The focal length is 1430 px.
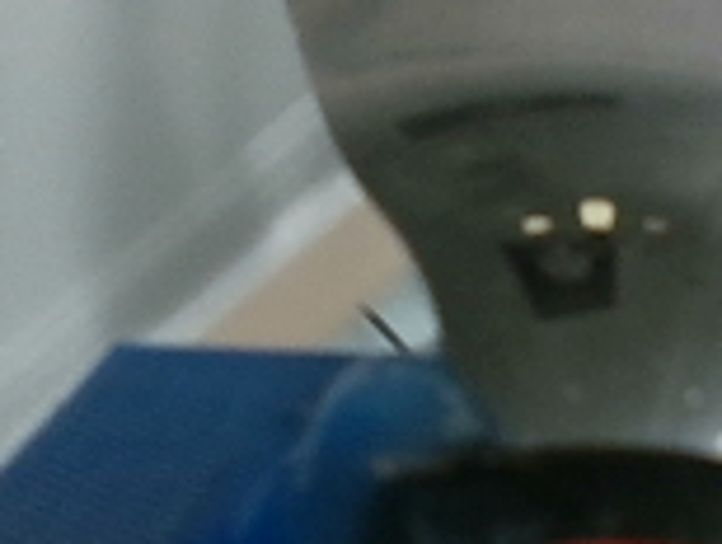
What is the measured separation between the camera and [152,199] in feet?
0.54

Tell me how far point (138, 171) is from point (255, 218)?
0.01 meters

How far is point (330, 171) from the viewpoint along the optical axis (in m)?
0.17

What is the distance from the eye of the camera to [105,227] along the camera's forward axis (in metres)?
0.16

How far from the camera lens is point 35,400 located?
0.16 metres

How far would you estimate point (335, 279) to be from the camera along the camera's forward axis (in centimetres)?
16.8

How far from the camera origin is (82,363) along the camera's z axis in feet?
0.53

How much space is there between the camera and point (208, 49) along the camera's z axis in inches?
6.68

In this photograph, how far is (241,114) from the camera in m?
0.17

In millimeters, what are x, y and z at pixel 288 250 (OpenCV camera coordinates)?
(-8, -2, 166)

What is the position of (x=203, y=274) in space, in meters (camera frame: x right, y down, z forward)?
(-0.018, 0.000, 0.163)

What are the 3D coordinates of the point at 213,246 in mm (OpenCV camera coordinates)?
(-17, -3, 164)

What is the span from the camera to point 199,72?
0.554 ft
